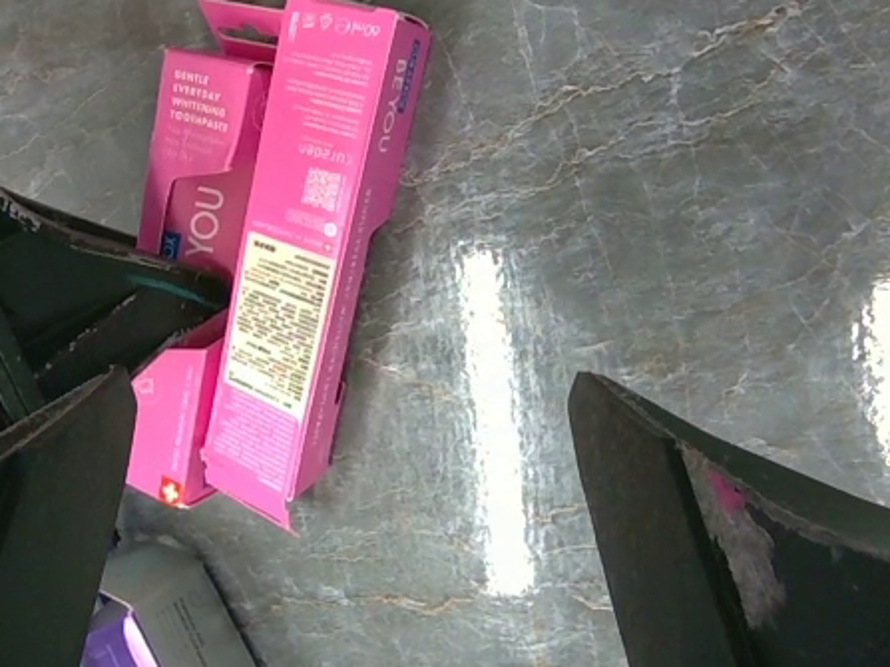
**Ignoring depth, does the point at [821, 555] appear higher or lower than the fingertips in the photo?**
lower

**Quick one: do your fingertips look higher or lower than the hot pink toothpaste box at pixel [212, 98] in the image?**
lower

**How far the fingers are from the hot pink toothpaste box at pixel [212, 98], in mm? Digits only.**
140

